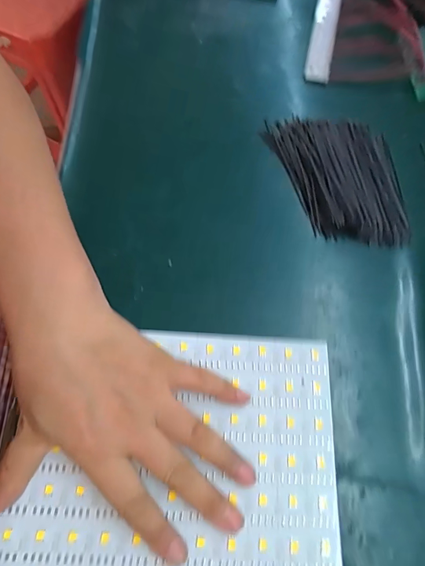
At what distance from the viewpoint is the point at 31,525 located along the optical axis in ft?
0.709

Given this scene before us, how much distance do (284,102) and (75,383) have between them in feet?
1.044

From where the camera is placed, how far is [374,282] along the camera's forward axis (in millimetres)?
284

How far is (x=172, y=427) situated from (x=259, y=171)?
248 mm

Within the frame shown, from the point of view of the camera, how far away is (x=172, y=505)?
0.224 metres

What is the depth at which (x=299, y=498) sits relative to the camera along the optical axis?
228 mm

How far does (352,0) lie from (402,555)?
1.744 ft

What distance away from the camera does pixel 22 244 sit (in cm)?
21.3

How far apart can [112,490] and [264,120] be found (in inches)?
13.09

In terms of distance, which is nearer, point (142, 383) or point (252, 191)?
point (142, 383)

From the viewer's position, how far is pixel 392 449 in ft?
0.782

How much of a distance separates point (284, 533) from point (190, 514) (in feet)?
0.196

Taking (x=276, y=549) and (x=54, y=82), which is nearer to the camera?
(x=276, y=549)

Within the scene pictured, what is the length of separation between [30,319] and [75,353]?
33 millimetres

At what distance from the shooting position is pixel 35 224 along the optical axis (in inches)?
8.80

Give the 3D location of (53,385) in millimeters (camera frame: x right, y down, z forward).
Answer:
(-90, 58, 200)

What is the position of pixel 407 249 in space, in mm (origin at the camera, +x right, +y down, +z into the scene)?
(163, -28, 296)

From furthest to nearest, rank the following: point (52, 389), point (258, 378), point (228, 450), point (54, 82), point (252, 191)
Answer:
point (54, 82)
point (252, 191)
point (258, 378)
point (228, 450)
point (52, 389)

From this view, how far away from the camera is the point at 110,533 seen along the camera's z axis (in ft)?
0.711

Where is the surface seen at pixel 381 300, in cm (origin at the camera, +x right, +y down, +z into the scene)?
(13.3, 1.4, 27.9)

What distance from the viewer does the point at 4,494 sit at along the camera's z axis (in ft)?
0.683

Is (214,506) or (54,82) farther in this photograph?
(54,82)

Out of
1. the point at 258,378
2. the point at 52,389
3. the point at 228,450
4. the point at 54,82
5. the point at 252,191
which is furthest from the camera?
the point at 54,82
